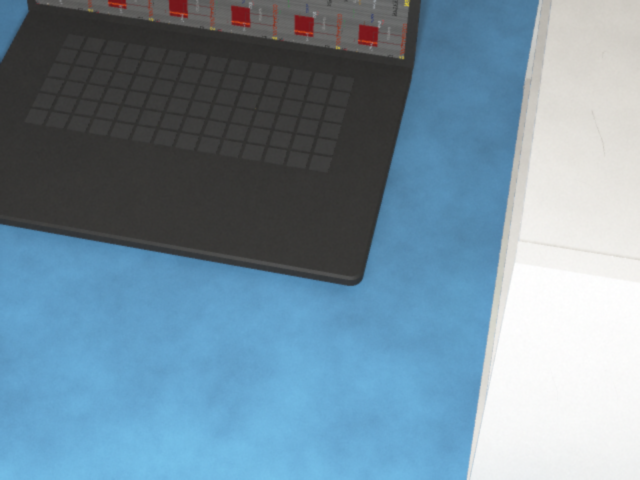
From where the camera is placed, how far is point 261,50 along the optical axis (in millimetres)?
1100

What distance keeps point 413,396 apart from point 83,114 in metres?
0.38

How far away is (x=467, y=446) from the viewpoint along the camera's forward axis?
0.87 metres

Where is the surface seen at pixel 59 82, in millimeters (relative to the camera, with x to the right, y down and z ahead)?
(-227, -137, 1074)

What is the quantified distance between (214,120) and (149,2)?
13.6cm

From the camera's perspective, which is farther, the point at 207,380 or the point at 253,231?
the point at 253,231

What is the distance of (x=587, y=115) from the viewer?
629 millimetres

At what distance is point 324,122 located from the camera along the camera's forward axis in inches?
41.13

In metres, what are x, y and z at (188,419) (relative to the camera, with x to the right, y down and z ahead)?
(-0.094, 0.128, 0.883)

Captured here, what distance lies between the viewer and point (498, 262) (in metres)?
0.97

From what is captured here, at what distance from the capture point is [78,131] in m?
1.04

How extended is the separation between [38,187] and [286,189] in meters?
0.20

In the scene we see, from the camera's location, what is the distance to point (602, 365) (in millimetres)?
620

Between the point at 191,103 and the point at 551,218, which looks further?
the point at 191,103

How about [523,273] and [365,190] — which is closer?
[523,273]

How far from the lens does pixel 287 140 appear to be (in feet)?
3.39

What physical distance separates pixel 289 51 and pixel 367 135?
0.399 ft
